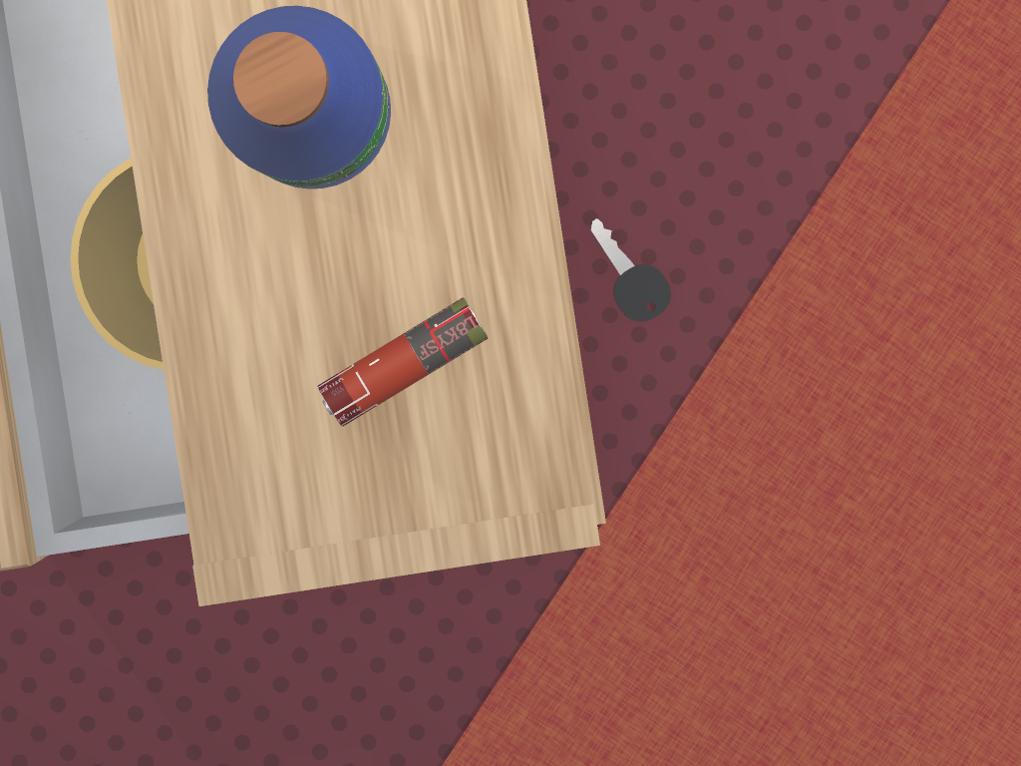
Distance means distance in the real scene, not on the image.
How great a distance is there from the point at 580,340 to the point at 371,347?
344mm

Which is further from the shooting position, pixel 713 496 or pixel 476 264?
pixel 713 496

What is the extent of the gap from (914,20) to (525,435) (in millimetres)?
420

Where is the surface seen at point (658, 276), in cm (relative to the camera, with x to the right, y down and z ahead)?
(6.9, -4.9, 184.0)

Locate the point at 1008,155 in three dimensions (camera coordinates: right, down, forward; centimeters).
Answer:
(33.2, -15.2, 264.9)

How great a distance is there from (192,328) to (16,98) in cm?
19.6

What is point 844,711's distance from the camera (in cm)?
265.8

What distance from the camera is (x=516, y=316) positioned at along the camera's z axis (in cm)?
151.2

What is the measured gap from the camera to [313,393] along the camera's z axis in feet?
4.961

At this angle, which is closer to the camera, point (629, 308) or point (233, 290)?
point (233, 290)

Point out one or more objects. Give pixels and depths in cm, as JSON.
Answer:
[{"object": "key", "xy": [633, 280], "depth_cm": 184.0}, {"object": "bottle", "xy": [299, 97], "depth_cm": 127.9}]

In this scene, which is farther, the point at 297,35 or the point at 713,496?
the point at 713,496

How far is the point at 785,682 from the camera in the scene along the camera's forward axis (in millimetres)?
2657

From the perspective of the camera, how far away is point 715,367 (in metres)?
2.652

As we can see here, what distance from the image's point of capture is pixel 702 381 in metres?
2.652

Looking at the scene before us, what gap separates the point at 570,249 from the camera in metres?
1.843

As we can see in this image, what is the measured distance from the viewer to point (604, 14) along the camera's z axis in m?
1.841

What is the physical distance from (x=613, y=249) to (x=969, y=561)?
875 mm
